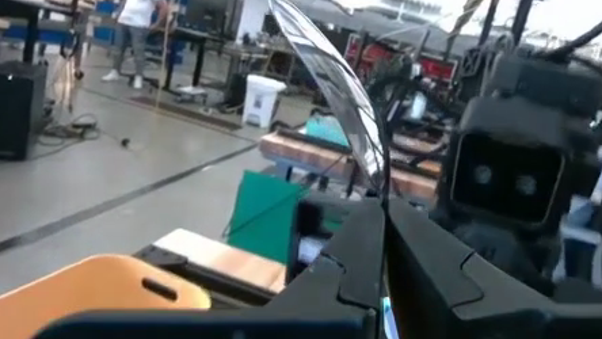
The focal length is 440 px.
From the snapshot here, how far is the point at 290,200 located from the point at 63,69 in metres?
3.677

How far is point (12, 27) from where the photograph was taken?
12.179ft

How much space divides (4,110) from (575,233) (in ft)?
10.991

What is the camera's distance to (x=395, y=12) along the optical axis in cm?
501.1

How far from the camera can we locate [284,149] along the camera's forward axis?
1.569 meters

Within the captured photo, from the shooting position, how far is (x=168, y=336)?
0.037 m

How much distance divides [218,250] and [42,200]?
2.345 m

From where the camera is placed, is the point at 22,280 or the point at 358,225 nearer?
the point at 358,225

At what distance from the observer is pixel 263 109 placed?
535.8 centimetres

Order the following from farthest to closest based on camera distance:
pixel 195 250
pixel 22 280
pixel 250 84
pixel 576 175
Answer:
pixel 250 84 > pixel 22 280 > pixel 195 250 > pixel 576 175

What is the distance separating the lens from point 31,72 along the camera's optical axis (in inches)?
121.22

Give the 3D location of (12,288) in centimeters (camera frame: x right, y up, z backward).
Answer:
(-113.9, -46.8, -188.4)

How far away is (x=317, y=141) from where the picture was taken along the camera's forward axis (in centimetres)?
167.4

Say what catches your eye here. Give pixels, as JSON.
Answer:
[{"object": "silver stem", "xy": [361, 122]}]

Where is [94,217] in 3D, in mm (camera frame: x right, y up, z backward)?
(-1140, -263, -2573)

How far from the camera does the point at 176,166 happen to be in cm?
363.5

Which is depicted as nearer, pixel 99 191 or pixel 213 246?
pixel 213 246

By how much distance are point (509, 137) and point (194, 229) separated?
2.640m
